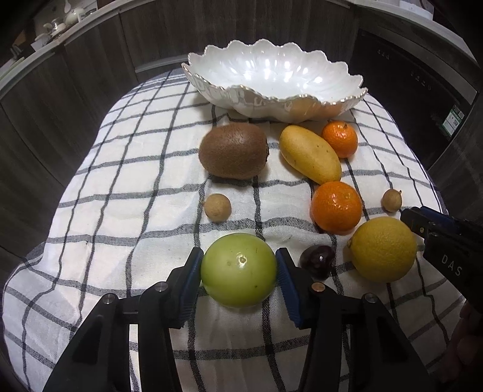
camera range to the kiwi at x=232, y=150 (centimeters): 15
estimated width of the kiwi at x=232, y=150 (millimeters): 61
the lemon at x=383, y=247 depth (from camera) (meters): 0.10
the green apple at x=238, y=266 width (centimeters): 4
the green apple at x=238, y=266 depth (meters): 0.09
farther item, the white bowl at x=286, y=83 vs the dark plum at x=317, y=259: white bowl
